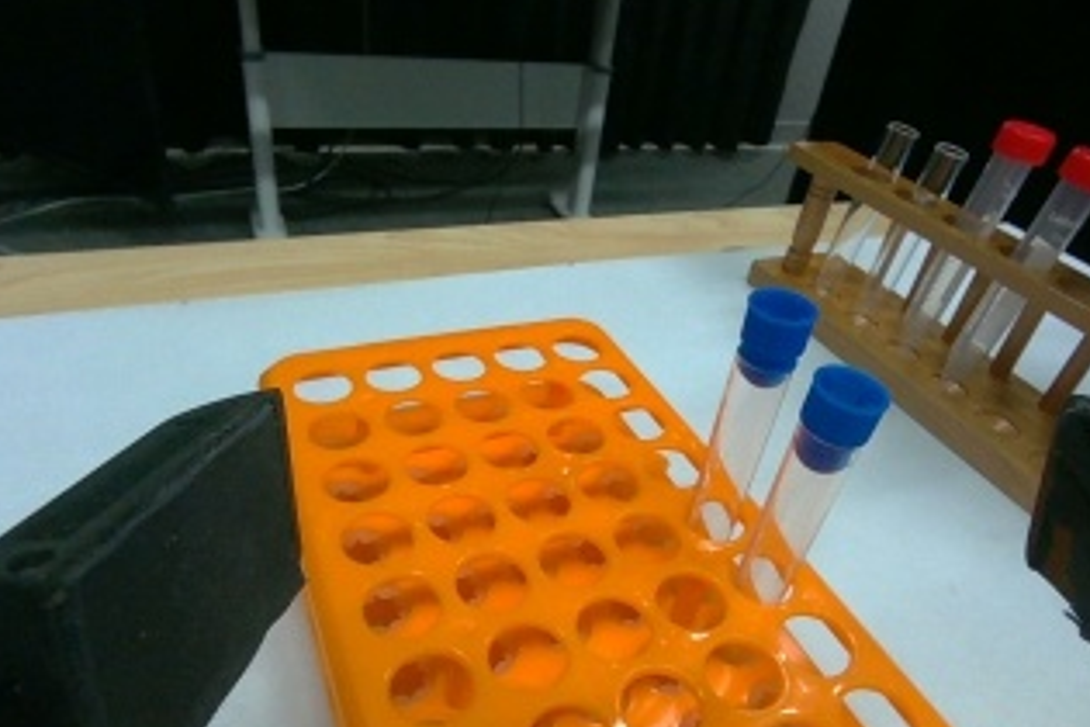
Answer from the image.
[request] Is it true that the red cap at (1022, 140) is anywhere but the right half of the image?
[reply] No
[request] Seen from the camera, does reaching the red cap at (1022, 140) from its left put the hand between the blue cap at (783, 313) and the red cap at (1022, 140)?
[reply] Yes
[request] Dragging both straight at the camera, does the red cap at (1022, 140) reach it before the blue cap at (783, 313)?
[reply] No
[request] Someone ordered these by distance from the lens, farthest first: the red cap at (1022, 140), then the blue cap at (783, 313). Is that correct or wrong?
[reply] Correct
